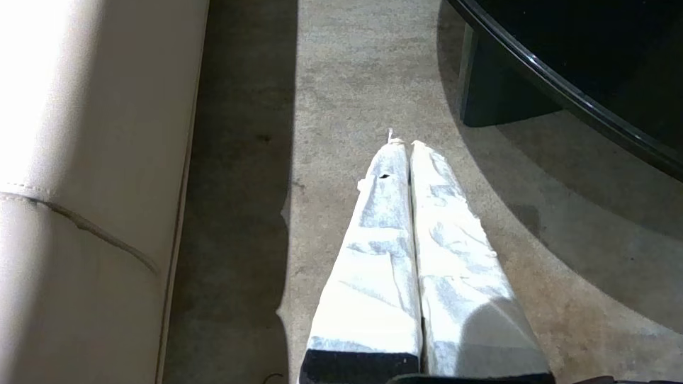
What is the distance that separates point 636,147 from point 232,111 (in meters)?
0.66

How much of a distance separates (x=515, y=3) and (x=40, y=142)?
364mm

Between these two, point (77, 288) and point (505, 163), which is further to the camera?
point (505, 163)

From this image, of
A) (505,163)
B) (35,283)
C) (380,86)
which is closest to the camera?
(35,283)

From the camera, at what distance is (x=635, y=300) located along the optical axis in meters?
0.67

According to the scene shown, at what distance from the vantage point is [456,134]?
79.3 centimetres

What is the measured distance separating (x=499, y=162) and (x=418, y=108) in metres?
0.17

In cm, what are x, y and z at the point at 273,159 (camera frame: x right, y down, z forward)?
(-11.5, -5.5, 77.7)

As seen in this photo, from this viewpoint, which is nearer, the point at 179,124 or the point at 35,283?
the point at 35,283

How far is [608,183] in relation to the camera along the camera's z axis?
0.75 meters

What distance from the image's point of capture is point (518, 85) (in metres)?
0.68

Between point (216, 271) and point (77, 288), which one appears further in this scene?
point (216, 271)

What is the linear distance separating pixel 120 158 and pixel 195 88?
0.817 ft

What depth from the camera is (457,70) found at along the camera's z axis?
0.85 metres

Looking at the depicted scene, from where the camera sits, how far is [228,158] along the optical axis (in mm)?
779

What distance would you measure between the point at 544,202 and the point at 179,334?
0.60 metres

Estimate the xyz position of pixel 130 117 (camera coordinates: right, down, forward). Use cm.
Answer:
(-19.5, -6.9, 43.2)

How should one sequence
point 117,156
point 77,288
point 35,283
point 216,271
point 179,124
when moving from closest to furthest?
point 35,283
point 77,288
point 117,156
point 179,124
point 216,271

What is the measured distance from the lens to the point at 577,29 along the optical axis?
0.34 meters

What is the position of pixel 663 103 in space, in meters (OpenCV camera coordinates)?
(0.228, -0.063, 0.311)

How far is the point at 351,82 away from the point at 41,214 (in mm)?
605

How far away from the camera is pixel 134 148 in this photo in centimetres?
44.0

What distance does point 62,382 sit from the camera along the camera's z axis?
321 millimetres
